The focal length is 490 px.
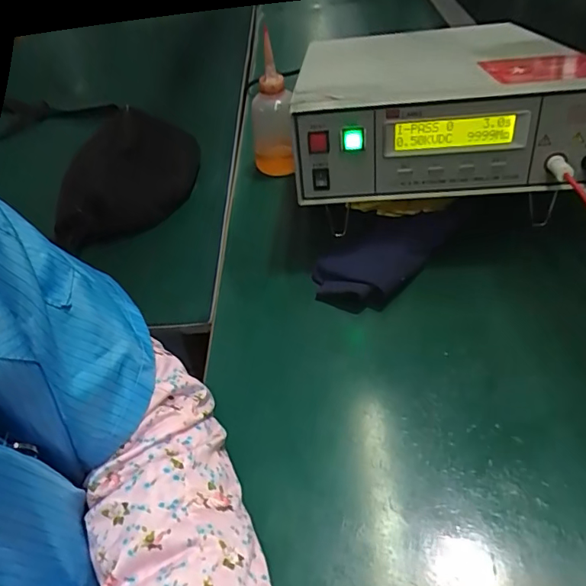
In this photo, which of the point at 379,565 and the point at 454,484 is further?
the point at 454,484

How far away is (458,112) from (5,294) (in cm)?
36.8

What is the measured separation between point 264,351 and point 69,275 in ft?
0.761

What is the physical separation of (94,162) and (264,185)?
21.7 centimetres

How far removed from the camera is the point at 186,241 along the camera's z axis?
572mm

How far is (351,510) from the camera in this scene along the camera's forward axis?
327mm

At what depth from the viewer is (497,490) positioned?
32.8cm

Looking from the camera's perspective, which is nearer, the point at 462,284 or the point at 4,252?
the point at 4,252

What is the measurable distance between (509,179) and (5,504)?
441mm

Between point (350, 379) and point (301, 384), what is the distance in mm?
46

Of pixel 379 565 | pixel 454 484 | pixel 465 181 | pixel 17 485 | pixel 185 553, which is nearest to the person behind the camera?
pixel 17 485

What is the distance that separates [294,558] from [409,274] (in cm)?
27.4

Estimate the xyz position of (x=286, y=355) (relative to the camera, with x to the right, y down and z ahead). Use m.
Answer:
(-0.006, 0.059, 0.470)

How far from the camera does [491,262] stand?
489 millimetres

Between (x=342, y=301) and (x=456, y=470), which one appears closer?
(x=456, y=470)

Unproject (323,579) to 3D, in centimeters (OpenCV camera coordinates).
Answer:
(1.8, 17.5, 30.2)

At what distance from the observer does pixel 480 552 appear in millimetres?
301

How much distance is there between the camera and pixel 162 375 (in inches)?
12.46

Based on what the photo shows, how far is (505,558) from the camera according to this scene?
0.979 feet

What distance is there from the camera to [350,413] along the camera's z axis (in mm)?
383

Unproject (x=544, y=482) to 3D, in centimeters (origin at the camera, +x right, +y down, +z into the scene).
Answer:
(16.8, 12.7, 33.0)

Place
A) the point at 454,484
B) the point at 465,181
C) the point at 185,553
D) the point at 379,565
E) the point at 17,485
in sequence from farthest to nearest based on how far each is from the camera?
the point at 465,181
the point at 454,484
the point at 379,565
the point at 185,553
the point at 17,485

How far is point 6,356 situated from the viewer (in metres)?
0.235
